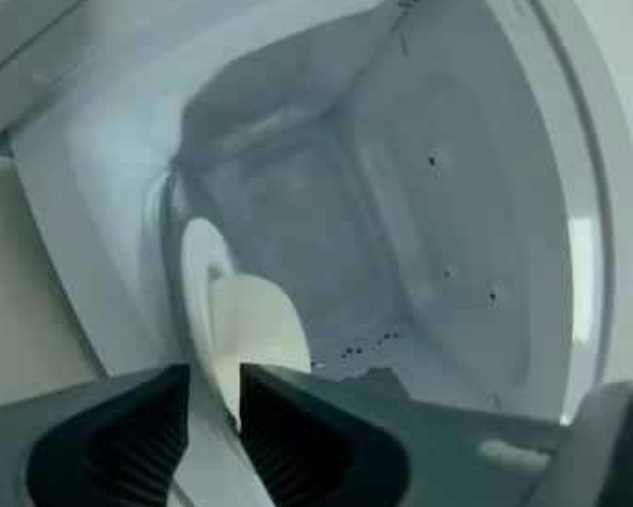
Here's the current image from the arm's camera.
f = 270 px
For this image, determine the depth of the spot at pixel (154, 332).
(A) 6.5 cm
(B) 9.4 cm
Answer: (B) 9.4 cm
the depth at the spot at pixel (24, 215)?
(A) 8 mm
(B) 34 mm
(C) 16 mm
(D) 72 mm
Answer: (D) 72 mm
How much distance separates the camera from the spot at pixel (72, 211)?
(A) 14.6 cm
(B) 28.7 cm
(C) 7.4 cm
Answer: (C) 7.4 cm
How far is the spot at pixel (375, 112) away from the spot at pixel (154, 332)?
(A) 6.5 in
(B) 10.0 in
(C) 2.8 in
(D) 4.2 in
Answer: (B) 10.0 in
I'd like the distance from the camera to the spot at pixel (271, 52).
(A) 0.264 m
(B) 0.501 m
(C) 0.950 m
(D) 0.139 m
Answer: (D) 0.139 m
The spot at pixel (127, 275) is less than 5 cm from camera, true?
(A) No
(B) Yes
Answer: (A) No
